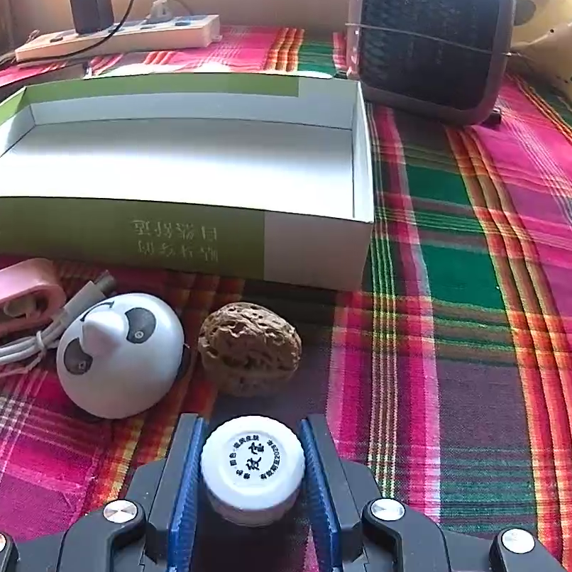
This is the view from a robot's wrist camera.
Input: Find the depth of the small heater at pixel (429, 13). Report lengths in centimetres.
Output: 22.1 centimetres
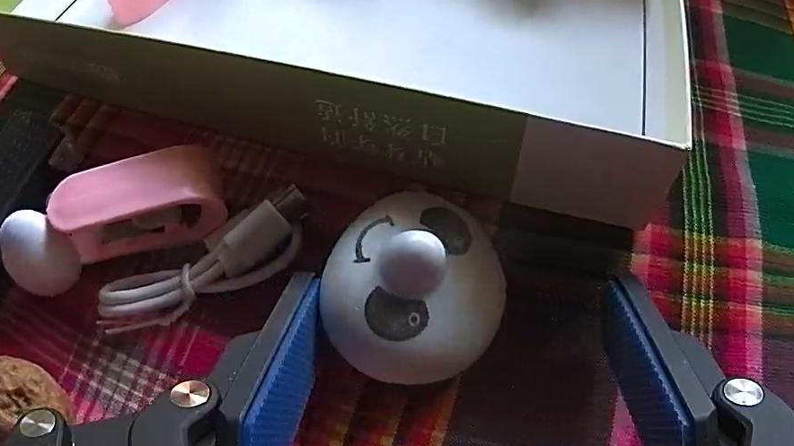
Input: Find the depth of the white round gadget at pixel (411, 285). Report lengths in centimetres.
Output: 10.7 centimetres
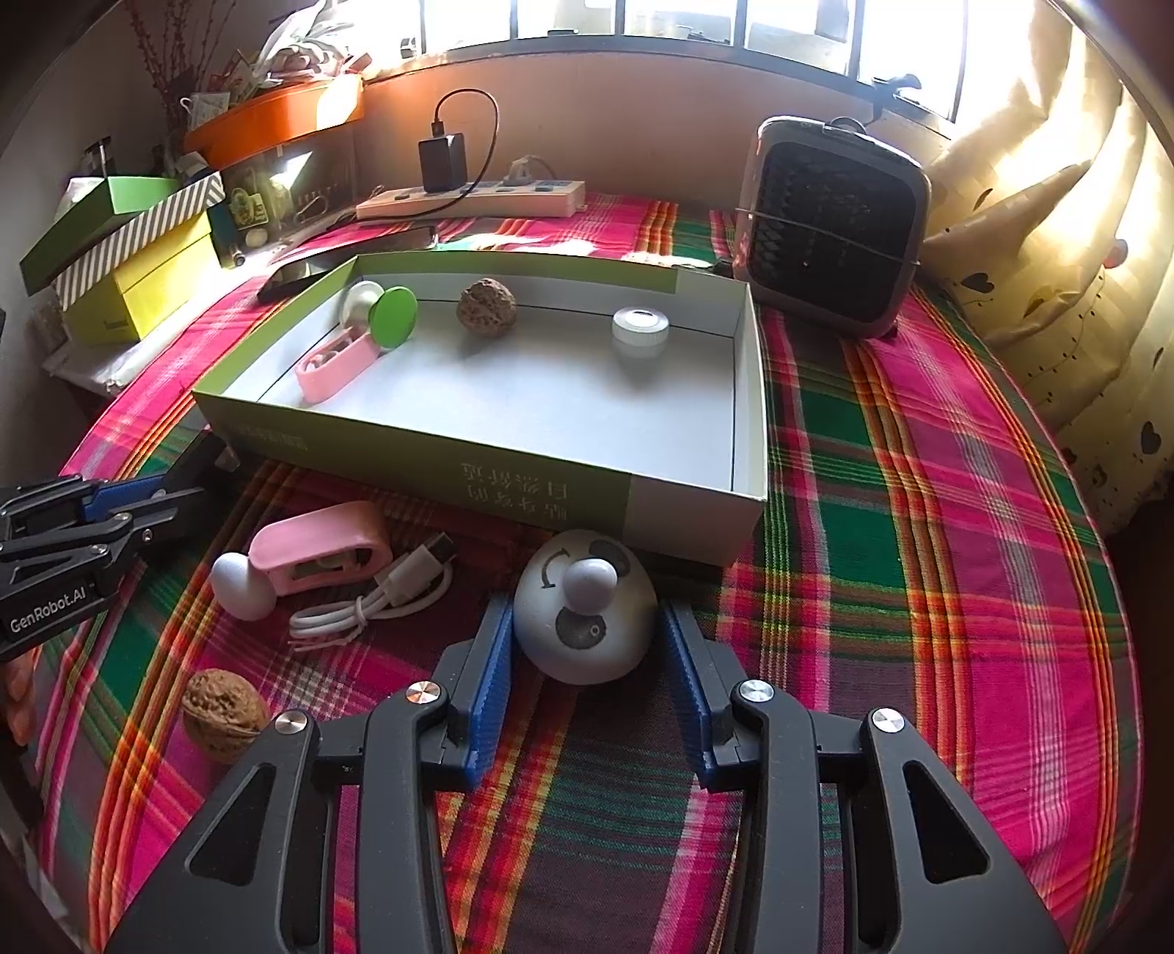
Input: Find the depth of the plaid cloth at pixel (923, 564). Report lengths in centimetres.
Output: 14.2 centimetres
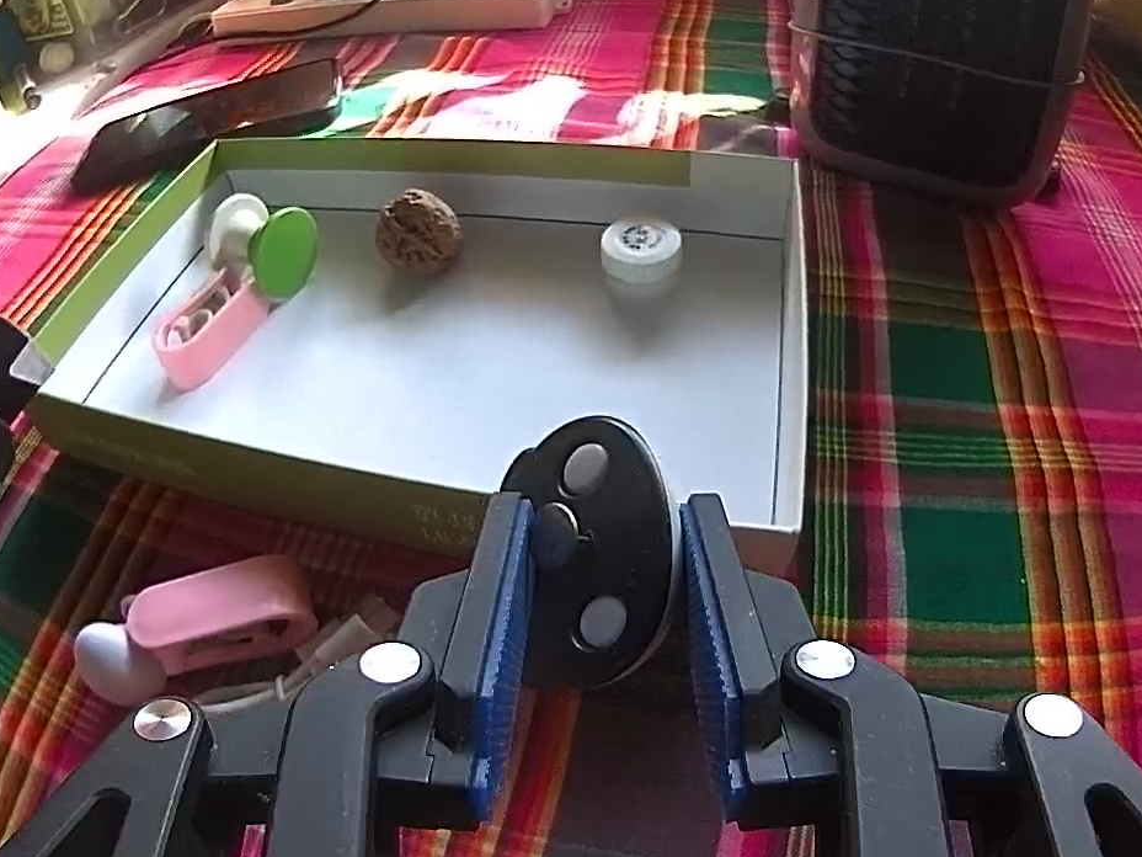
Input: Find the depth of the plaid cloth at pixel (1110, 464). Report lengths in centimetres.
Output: 19.4 centimetres
